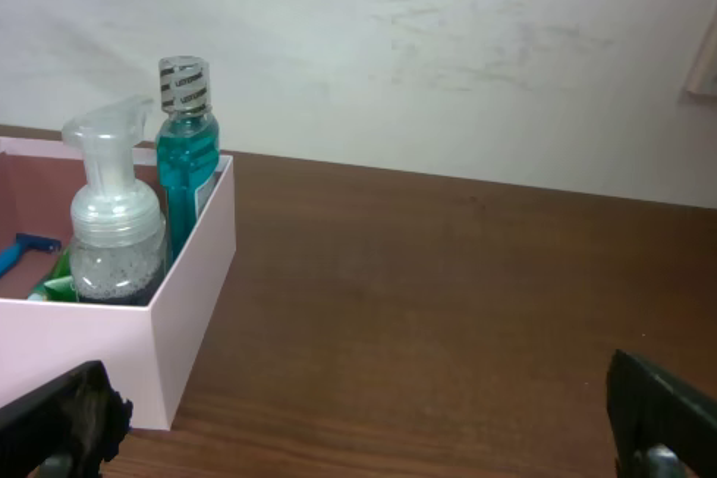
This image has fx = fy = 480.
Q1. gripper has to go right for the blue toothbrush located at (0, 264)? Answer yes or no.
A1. no

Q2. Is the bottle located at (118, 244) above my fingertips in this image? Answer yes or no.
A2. yes

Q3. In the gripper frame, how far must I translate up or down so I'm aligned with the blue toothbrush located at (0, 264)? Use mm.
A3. down: 119 mm

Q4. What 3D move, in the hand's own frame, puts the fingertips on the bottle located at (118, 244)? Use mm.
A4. left: 110 mm, down: 40 mm and forward: 133 mm

